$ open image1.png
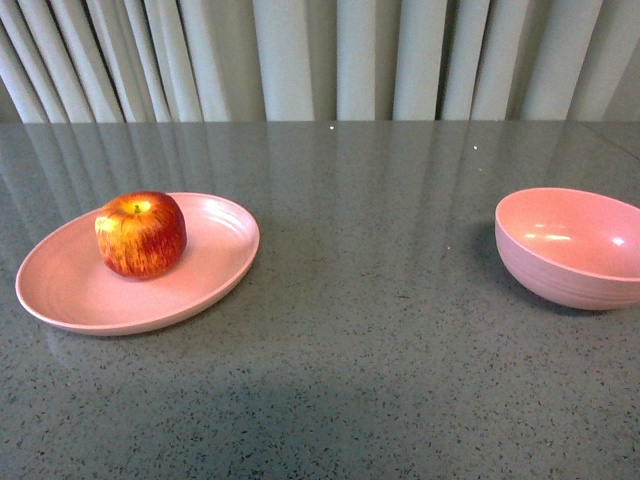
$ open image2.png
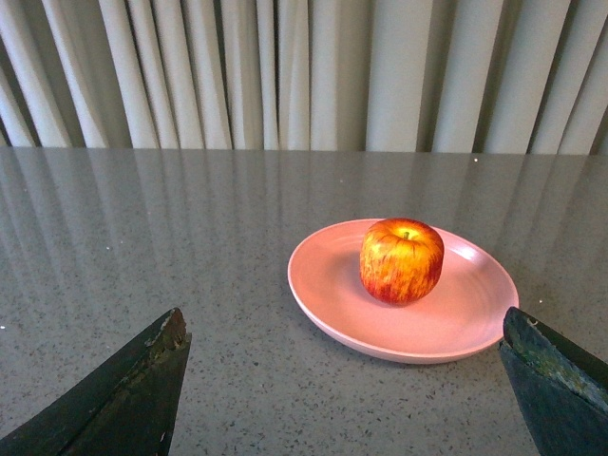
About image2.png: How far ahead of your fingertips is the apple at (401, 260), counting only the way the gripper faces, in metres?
0.164 m
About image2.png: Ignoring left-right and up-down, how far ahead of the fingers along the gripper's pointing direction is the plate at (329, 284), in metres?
0.201 m
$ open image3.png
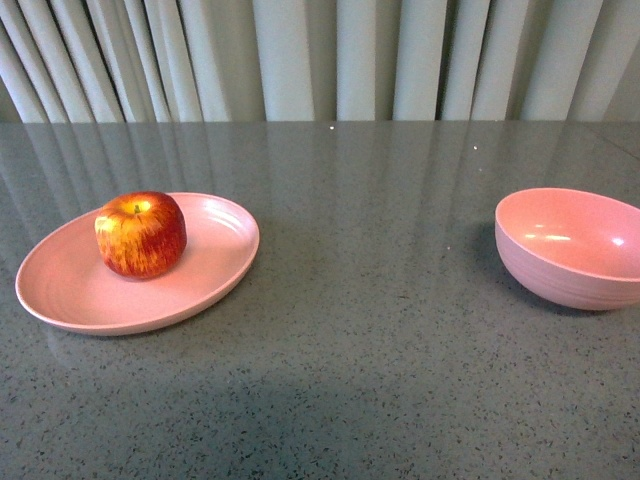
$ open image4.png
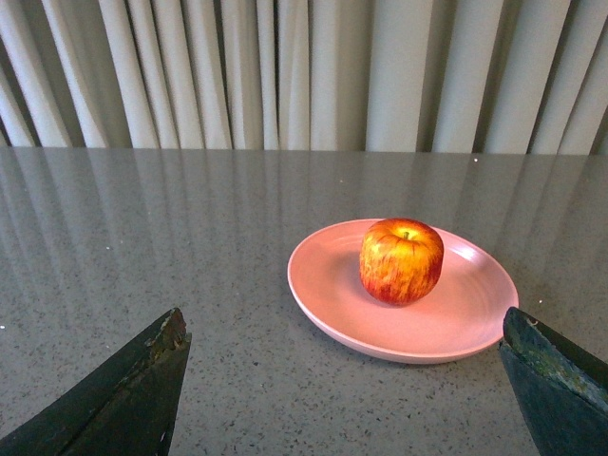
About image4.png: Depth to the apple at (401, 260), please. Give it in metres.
0.291 m
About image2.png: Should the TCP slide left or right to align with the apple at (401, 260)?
Right
